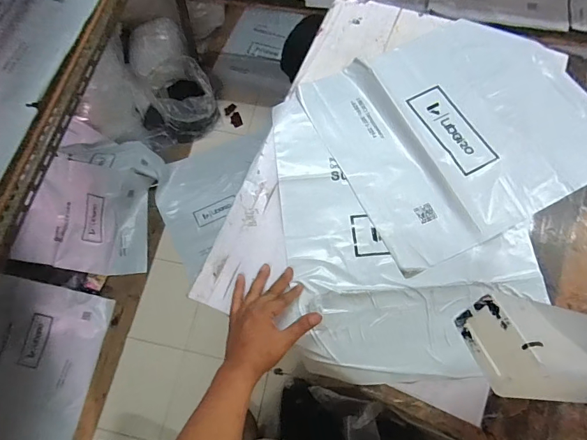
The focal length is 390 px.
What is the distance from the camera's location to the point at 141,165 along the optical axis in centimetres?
156.5

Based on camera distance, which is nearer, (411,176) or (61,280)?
(411,176)

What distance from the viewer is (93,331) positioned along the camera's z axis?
137.2 centimetres

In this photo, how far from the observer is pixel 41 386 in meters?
1.28

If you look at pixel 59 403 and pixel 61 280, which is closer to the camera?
pixel 59 403

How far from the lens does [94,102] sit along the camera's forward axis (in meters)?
1.49

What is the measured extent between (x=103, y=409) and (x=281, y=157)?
3.760ft

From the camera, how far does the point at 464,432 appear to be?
54.8cm

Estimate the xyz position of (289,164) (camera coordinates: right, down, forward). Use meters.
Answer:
(-0.009, -0.096, 0.694)

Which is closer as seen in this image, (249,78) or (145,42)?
(145,42)

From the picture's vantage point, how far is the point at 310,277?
618mm

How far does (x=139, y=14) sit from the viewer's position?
1.56 m

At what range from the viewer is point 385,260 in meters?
0.63

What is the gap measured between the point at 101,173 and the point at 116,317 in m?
0.55

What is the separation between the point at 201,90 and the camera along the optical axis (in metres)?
1.67

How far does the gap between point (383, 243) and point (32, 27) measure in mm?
1098

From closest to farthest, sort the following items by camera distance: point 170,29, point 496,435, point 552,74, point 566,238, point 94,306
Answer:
1. point 496,435
2. point 566,238
3. point 552,74
4. point 94,306
5. point 170,29

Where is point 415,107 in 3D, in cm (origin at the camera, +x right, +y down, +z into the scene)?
(22.0, -20.3, 74.4)

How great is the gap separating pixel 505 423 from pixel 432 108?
529mm

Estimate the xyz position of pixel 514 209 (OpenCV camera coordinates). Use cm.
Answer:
(36.8, -1.6, 68.0)

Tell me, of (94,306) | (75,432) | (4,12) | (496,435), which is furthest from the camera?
(94,306)

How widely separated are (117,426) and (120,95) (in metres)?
1.25

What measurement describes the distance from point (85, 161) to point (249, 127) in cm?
67.0
